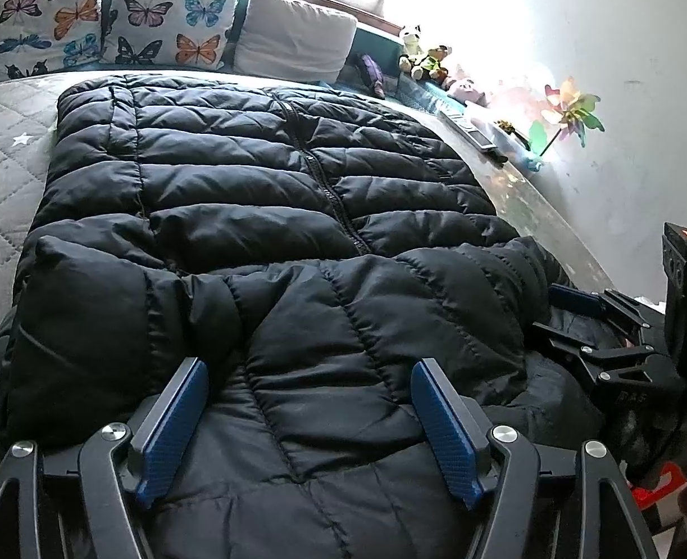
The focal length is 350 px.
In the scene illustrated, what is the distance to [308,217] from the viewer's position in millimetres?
202

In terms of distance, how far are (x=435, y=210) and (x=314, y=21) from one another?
1.782 m

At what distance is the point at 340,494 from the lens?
3.49 inches

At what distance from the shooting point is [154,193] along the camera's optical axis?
0.167 meters

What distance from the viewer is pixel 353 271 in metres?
0.160

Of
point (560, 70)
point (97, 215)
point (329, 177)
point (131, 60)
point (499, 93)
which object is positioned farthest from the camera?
point (499, 93)

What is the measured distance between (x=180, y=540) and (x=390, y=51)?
2.487m

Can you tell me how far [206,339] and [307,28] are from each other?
1907 mm

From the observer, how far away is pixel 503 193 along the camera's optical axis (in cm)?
51.8

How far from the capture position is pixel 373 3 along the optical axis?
2245 mm

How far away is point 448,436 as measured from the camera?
3.49 inches

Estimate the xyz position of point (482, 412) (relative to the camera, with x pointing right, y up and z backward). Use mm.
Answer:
(41, -39, -90)

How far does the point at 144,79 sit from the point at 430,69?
85.84 inches

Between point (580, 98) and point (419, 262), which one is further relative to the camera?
point (580, 98)

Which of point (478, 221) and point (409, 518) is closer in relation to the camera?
point (409, 518)

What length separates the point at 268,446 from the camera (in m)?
0.098

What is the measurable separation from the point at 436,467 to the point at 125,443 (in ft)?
0.297

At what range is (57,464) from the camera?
0.051 meters

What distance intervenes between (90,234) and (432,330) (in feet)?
0.541

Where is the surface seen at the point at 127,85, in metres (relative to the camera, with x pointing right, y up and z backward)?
(-0.200, 0.184, -0.238)

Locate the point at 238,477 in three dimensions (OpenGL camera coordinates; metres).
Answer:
(-0.029, -0.059, -0.086)

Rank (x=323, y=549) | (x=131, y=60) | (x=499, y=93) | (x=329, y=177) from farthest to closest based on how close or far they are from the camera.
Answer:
(x=499, y=93), (x=131, y=60), (x=329, y=177), (x=323, y=549)
